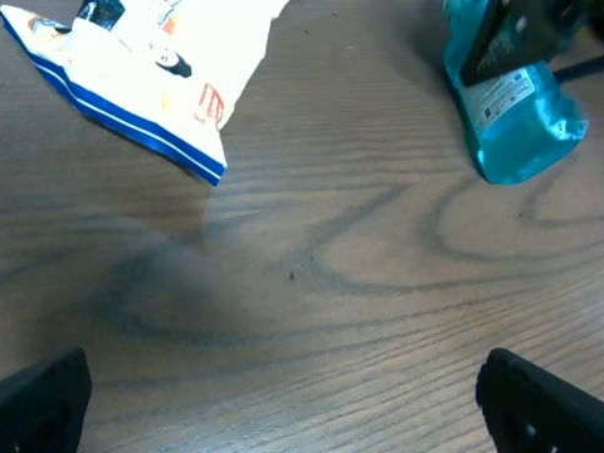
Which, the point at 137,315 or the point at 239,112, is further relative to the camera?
the point at 239,112

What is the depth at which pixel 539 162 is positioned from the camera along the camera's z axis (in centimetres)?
29.2

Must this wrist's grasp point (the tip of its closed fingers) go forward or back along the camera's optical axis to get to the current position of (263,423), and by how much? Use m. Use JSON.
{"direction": "forward", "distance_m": 0.108}

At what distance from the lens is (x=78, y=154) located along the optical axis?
222mm

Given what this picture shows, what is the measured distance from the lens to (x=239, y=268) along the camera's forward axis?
0.23 m

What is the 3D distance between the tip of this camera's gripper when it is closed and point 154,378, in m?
0.12

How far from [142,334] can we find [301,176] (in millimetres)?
135

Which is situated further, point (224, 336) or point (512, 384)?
point (224, 336)

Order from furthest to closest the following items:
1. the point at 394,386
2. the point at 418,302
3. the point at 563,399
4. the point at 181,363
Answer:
the point at 418,302 > the point at 394,386 > the point at 181,363 > the point at 563,399

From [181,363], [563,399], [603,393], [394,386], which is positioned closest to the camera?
[563,399]

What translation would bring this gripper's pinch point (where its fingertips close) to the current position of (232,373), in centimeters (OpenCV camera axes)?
(-3.0, 4.1, 11.2)

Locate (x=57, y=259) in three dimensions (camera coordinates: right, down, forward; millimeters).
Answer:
(-123, 17, 198)

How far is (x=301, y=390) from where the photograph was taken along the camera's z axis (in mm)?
216

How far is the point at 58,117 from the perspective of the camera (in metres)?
0.23

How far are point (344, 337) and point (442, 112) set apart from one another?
20.7cm

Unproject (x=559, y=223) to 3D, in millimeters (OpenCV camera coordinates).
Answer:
(205, -3, 334)

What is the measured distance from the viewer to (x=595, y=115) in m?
0.41

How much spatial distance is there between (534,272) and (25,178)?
0.34m

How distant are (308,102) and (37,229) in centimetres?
19.1

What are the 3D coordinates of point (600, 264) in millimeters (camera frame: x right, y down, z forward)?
(235, 30, 331)

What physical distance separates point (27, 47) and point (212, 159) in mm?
109

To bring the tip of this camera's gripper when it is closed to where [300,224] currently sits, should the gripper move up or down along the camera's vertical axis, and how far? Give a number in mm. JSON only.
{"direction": "up", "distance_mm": 35}

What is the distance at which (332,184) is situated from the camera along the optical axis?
0.27 m

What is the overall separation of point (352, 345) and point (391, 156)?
0.14m

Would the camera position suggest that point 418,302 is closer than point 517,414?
No

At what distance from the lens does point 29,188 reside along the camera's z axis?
20.6 cm

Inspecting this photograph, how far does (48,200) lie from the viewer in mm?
207
